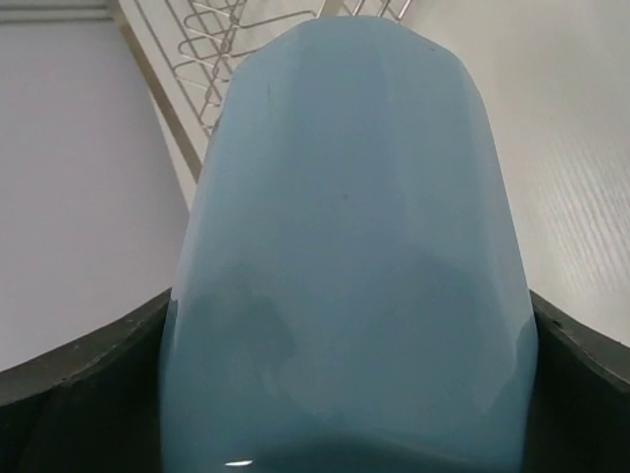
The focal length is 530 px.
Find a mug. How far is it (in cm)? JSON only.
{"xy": [354, 293], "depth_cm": 8.5}
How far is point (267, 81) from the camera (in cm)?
11.7
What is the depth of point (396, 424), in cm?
7.7
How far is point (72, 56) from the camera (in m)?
0.847
